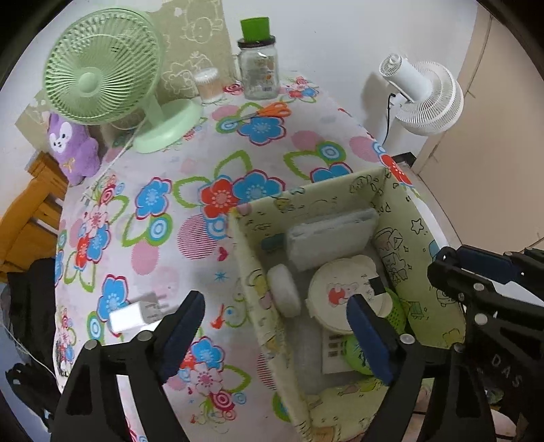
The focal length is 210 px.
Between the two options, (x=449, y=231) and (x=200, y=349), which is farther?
(x=449, y=231)

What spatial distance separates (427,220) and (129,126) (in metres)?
0.684

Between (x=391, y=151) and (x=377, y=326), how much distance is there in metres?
1.298

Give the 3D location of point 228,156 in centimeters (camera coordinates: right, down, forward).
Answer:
(-7.4, -13.0, 31.4)

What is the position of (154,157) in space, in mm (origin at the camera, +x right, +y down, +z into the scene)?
(-234, -156, 337)

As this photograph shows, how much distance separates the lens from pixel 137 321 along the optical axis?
0.183 meters

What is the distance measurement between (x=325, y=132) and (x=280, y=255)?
0.237m

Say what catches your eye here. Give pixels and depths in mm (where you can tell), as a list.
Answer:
- cotton-swab tub [207,85]: 348 mm
- cream round tin [343,292]: 179 mm
- purple plush [73,148]
- white charger plug [134,316]: 184 mm
- white flat case [332,235]: 171 mm
- green desk fan [102,73]

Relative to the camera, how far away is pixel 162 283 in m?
0.243

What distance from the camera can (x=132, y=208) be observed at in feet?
0.967

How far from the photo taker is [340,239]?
17.7cm

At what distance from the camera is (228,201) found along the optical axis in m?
0.281

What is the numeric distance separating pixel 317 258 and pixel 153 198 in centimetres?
27.6

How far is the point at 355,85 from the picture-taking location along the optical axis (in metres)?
0.547

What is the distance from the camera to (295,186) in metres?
0.282

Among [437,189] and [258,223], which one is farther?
[437,189]

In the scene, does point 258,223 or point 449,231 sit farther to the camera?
point 449,231

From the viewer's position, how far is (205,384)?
0.628ft
